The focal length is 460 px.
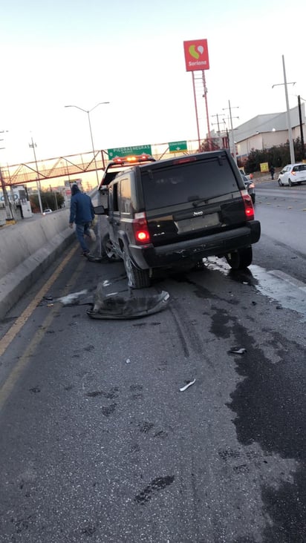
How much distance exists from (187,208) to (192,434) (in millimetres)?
3999

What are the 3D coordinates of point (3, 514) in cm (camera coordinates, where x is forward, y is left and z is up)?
(251, 83, -134)

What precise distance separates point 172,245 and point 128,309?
46.4 inches

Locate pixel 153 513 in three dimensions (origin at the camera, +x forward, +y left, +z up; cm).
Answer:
(238, 0, -127)

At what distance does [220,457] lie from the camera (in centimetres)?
279

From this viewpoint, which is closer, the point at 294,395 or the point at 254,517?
the point at 254,517

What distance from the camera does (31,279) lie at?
29.2 ft

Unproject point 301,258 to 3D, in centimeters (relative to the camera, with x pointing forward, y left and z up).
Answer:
(836, -273, 24)

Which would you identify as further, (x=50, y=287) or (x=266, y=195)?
(x=266, y=195)

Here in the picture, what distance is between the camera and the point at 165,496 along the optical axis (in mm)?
2490

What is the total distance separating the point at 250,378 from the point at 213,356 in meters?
0.59

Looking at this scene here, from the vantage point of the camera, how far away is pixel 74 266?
10.7 metres

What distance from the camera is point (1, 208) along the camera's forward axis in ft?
182

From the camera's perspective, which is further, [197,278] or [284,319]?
[197,278]

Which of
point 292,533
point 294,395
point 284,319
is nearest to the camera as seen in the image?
point 292,533

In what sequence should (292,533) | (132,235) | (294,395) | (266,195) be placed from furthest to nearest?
(266,195) → (132,235) → (294,395) → (292,533)

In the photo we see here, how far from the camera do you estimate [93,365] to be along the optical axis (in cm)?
438

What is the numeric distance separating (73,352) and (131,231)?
7.93 ft

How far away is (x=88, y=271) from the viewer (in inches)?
381

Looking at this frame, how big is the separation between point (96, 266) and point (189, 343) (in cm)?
587

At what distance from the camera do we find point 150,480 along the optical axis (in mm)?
2639

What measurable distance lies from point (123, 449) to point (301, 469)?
1.11 meters

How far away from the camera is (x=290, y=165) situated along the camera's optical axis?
119 ft
